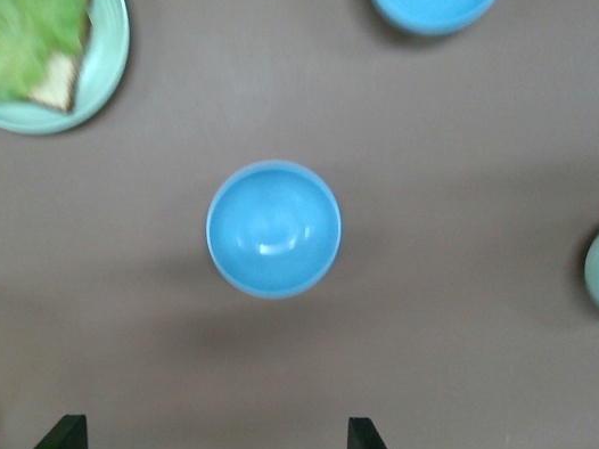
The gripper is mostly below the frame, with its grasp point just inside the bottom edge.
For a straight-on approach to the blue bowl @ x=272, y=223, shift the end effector 0.037 m to the right and 0.074 m up.
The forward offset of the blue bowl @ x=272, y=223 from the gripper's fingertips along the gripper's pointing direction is 0.325 m.
